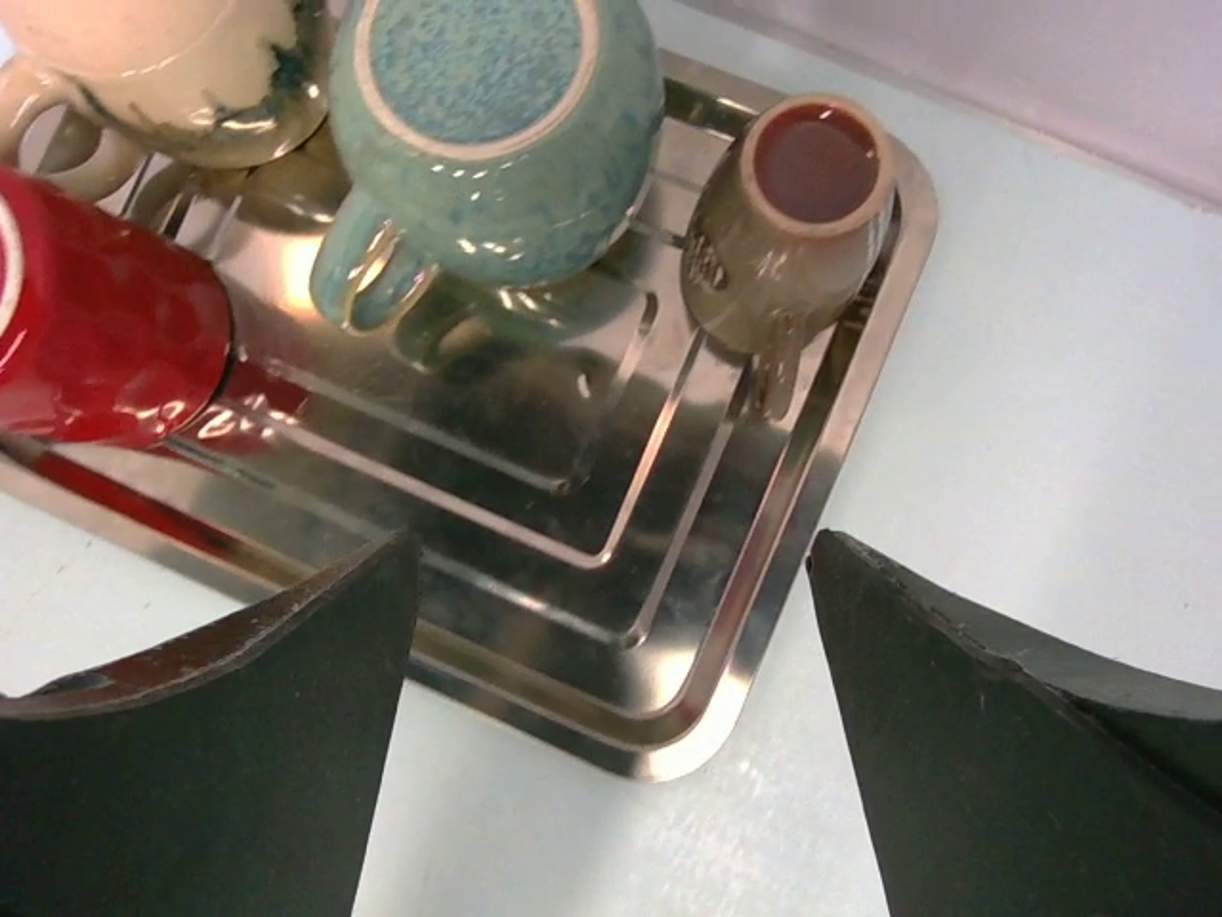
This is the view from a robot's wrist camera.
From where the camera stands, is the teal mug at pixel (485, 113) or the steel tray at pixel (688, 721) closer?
In the depth comparison of the teal mug at pixel (485, 113) and the steel tray at pixel (688, 721), the closer one is the teal mug.
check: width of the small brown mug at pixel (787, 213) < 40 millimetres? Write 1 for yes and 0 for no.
0
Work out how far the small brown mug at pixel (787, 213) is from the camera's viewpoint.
The range from the camera to the small brown mug at pixel (787, 213) is 201 millimetres.
